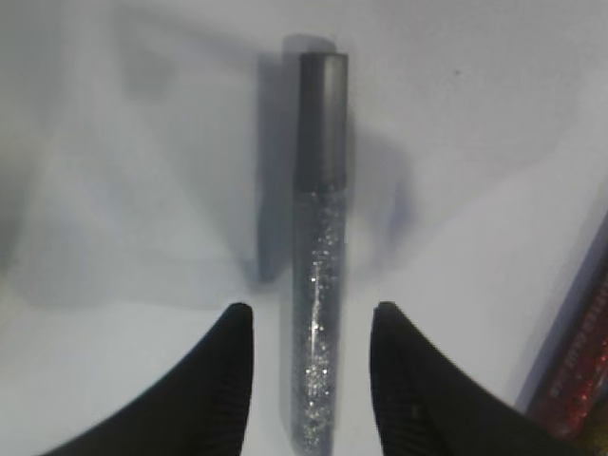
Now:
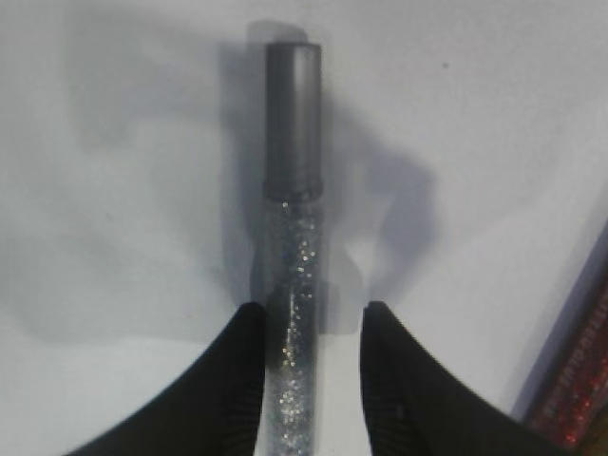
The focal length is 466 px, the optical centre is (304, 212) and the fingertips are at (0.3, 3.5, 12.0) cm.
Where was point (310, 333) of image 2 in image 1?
[334, 312]
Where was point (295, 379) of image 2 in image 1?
[319, 354]
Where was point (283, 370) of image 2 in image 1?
[308, 346]
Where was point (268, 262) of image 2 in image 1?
[297, 246]
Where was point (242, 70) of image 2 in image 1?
[278, 78]
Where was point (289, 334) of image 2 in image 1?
[314, 312]
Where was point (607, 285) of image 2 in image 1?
[606, 274]
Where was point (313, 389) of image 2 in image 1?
[335, 364]
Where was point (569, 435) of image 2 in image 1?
[574, 414]
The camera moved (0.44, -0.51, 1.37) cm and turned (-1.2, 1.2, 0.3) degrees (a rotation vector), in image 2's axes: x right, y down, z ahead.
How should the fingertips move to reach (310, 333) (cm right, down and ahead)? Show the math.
In image 1: (334, 312)
Lens distortion: small
Without the rotation = (334, 312) rotated by (1.2, -1.2, -0.3) degrees = (325, 302)
Disparity in y = 302 - 333 = -31 px
Pixels from centre = 302 - 212 = 90 px
Depth = (focal length × move down - pixels from centre × move ahead) / disparity = (466 × (-0.51) - 90 × 1.37) / (-31) = (-237.66 - 123.3) / (-31) = -360.96 / (-31) = 11.6 cm
Right of the camera = (x - centre x) × depth / focal length = (310 - 304) × 11.6 / 466 = 0.1 cm
Down from the camera = (y - centre y) × depth / focal length = (333 - 212) × 11.6 / 466 = 3.0 cm
From the fingertips = (right, down, depth) - fingertips = (0.1, 3.0, 11.6) - (0.3, 3.5, 12.0) = (-0.2, -0.5, -0.4) cm
If I closed now, would that point be between the fingertips? yes
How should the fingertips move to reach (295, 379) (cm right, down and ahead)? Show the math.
In image 1: (319, 354)
Lens distortion: small
Without the rotation = (319, 354) rotated by (1.2, -1.2, -0.3) degrees = (310, 343)
Disparity in y = 343 - 379 = -36 px
Pixels from centre = 343 - 212 = 131 px
Depth = (focal length × move down - pixels from centre × move ahead) / disparity = (466 × (-0.51) - 131 × 1.37) / (-36) = (-237.66 - 179.47) / (-36) = -417.13 / (-36) = 11.6 cm
Right of the camera = (x - centre x) × depth / focal length = (295 - 304) × 11.6 / 466 = -0.2 cm
Down from the camera = (y - centre y) × depth / focal length = (379 - 212) × 11.6 / 466 = 4.2 cm
From the fingertips = (right, down, depth) - fingertips = (-0.2, 4.2, 11.6) - (0.3, 3.5, 12.0) = (-0.5, 0.7, -0.4) cm
If I closed now, would that point be between the fingertips? yes
